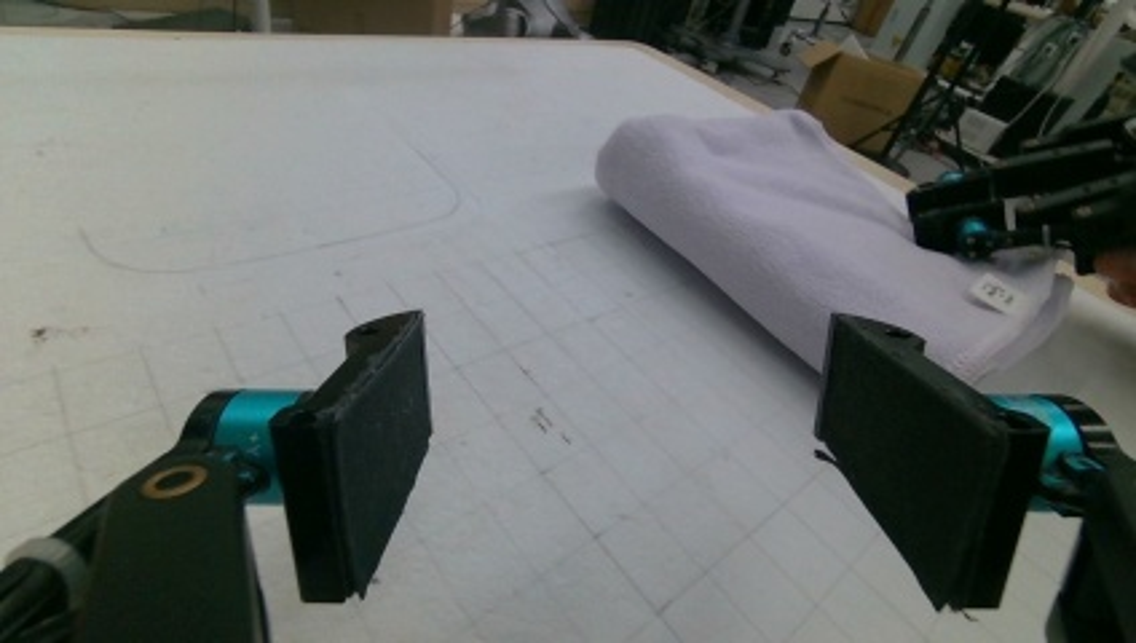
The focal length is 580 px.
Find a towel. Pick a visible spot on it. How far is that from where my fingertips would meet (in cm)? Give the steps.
Where the fingertips would meet: at (618, 359), depth ≈ 11.4 cm
Towel: at (746, 188), depth ≈ 26.8 cm
Ahead = object depth − fingertip depth = 26.8 − 11.4 = 15.4 cm
Right of the fingertips ≈ 7.2 cm
Down from the fingertips ≈ -6.9 cm
Straight-line distance = √(ahead² + right² + down²) = √(15.4² + 7.2² + (-6.9)²) = 18.3 cm
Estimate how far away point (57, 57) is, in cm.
29.2
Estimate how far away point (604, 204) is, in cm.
30.5
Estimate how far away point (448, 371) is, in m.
0.190
